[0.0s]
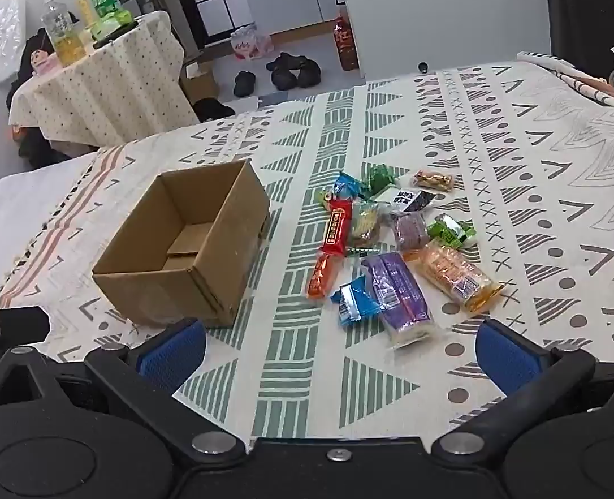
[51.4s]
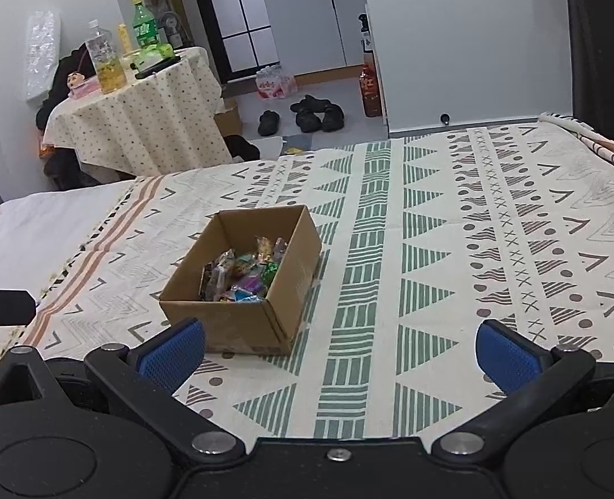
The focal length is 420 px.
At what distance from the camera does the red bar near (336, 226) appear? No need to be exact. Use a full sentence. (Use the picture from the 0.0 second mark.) The estimated depth of the red bar near (336, 226) from the camera is 48 centimeters.
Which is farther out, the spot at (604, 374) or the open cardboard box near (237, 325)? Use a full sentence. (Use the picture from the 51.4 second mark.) When the spot at (604, 374) and the open cardboard box near (237, 325) are compared by camera distance, the farther is the open cardboard box near (237, 325).
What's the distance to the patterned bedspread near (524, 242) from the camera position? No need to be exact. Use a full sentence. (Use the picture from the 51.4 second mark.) Looking through the camera, the patterned bedspread near (524, 242) is about 55 centimeters away.
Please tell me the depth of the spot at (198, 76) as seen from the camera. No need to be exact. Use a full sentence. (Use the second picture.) The estimated depth of the spot at (198, 76) from the camera is 125 centimeters.
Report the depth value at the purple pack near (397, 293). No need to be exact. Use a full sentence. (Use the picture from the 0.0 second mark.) From the lens, the purple pack near (397, 293) is about 40 centimeters away.
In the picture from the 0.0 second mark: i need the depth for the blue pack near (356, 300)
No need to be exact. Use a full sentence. The photo places the blue pack near (356, 300) at a depth of 41 centimeters.
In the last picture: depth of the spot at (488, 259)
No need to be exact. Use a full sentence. As far as I can tell, the spot at (488, 259) is 55 centimeters from the camera.
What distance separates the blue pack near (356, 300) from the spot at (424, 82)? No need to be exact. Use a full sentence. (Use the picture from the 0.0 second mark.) Between the blue pack near (356, 300) and the spot at (424, 82), the distance is 55 centimeters.
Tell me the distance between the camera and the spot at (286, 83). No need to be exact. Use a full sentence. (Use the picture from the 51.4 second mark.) Along the camera's viewing axis, the spot at (286, 83) is 278 centimeters out.
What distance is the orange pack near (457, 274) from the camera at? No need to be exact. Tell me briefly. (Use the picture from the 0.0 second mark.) The orange pack near (457, 274) sits 39 centimeters from the camera.
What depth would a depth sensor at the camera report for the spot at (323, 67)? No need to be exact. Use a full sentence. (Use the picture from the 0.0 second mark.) The distance from the camera to the spot at (323, 67) is 220 centimeters.
